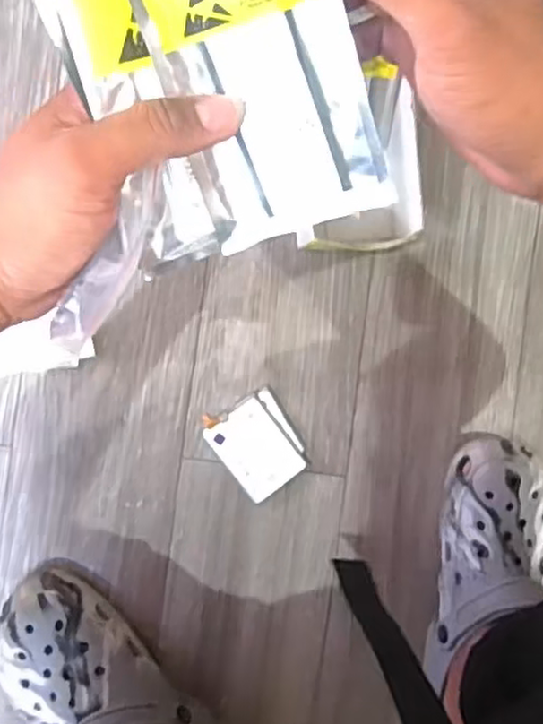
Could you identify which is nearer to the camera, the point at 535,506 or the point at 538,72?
the point at 538,72

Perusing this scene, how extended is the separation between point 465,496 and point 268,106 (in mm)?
449

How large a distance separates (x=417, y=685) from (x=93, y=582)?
0.324m

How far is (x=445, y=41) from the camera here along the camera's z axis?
8.78 inches

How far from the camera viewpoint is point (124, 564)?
0.647m

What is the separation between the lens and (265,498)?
0.636 metres

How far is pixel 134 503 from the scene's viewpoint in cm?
64.3

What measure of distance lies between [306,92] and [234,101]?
0.097ft

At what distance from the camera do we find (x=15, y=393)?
0.626 metres

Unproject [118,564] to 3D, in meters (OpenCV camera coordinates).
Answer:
(-0.139, 0.182, 0.646)

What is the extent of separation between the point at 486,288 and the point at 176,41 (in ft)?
1.516

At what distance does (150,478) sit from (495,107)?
0.492 metres

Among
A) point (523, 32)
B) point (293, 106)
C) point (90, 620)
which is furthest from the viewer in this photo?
point (90, 620)

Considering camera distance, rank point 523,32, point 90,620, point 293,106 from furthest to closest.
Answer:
point 90,620 > point 293,106 > point 523,32

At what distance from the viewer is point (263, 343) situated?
635mm

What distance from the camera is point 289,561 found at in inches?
25.62

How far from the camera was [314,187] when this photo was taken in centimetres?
28.9

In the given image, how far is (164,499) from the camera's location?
0.642 m

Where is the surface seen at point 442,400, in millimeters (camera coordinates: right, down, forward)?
(161, 34, 644)

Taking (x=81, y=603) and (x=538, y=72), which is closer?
(x=538, y=72)

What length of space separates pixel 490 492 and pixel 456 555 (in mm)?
65

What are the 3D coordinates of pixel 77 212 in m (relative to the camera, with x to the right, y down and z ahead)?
(-0.071, -0.055, 0.249)
